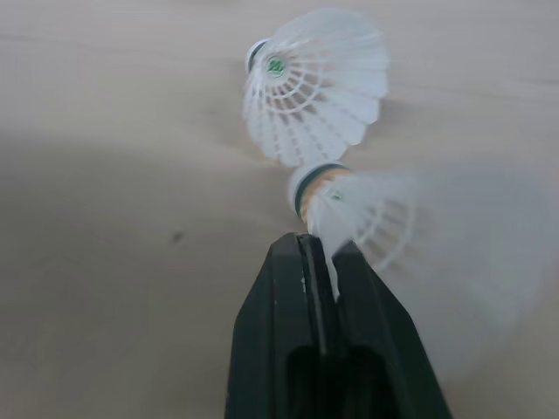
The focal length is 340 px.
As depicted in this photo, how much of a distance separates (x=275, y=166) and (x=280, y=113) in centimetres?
2.9

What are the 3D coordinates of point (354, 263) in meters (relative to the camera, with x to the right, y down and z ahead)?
(0.015, 0.011, 0.071)

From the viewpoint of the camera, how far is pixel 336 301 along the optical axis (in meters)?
0.064

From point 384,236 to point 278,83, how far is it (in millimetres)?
93

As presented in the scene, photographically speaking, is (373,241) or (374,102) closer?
(373,241)

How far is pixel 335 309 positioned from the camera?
2.49 inches

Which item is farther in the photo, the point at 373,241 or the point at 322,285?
the point at 373,241

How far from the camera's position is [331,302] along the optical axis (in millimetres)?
64

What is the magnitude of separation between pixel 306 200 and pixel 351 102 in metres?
0.077

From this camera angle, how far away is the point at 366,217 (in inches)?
4.92

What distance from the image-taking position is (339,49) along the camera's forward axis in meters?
0.168

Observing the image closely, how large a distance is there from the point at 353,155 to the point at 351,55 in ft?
0.170

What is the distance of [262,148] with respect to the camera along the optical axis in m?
0.153

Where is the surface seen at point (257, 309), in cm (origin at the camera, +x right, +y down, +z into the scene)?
(-0.4, 1.9, 6.4)

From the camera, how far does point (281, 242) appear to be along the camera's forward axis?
84 millimetres

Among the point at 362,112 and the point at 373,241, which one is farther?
the point at 362,112

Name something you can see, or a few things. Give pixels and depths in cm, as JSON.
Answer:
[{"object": "white shuttlecock", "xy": [367, 218], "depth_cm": 12.5}]

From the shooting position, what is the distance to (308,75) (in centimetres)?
17.0
